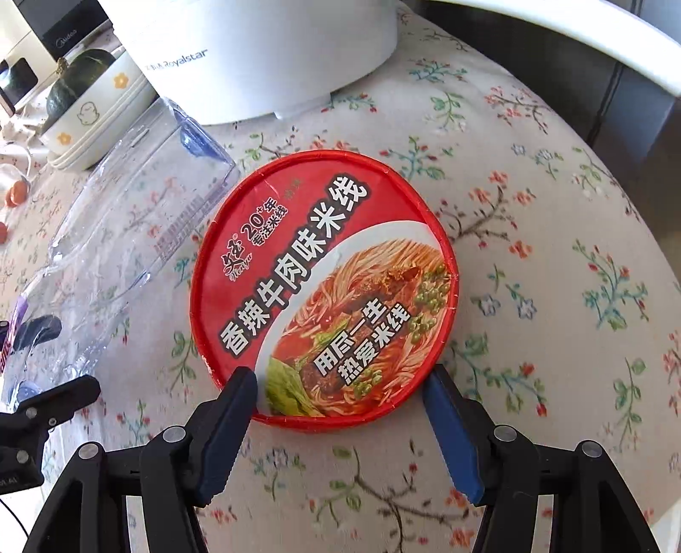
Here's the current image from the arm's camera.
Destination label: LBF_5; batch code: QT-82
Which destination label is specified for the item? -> The specified destination label is LBF_5.
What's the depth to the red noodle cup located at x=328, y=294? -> 11.1 centimetres from the camera.
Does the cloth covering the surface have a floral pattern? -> Yes, it does.
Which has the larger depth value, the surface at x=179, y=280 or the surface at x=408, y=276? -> The surface at x=179, y=280.
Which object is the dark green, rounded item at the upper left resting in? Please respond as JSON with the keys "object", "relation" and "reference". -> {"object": "dark green rounded item", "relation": "in", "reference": "white bowl"}
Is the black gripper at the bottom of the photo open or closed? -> The gripper is open.
